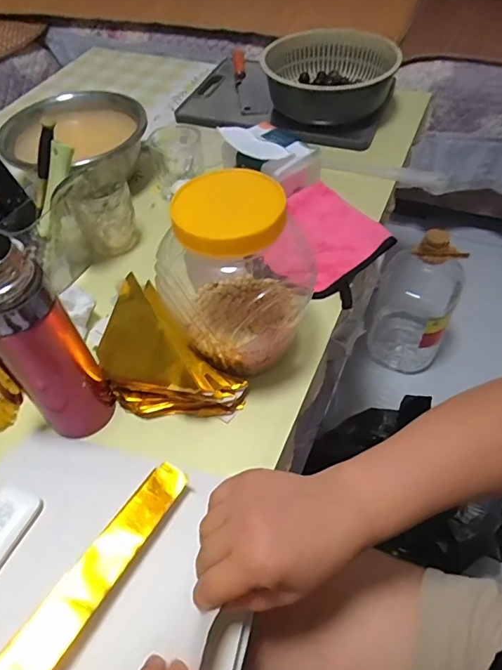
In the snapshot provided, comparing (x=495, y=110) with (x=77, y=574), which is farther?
(x=495, y=110)

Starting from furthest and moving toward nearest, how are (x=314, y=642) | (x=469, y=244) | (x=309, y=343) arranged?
(x=469, y=244)
(x=309, y=343)
(x=314, y=642)

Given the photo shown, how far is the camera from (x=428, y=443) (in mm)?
364

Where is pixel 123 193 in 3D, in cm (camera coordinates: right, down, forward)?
(-16.4, -18.2, 61.1)

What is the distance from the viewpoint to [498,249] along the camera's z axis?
4.212 ft

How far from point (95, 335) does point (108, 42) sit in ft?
4.003

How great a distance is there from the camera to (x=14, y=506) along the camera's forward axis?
0.412 meters

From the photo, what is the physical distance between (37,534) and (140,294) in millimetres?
263

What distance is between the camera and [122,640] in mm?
371

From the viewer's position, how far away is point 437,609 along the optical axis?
420mm

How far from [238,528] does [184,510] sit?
0.414ft

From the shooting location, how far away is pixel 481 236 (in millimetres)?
1323

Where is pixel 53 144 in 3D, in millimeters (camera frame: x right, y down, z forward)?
(-223, -215, 535)

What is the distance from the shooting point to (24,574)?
15.82 inches

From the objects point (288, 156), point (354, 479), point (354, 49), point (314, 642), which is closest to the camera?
point (354, 479)

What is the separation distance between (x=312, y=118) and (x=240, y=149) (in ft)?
0.603

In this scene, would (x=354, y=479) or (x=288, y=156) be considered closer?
(x=354, y=479)

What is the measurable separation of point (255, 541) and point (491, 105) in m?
1.120

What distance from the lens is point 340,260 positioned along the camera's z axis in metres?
0.582

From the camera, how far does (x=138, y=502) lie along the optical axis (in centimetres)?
39.3

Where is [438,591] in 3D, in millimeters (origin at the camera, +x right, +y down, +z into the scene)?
(173, 237, 443)

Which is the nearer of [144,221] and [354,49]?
[144,221]

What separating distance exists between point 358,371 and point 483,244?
55.1cm
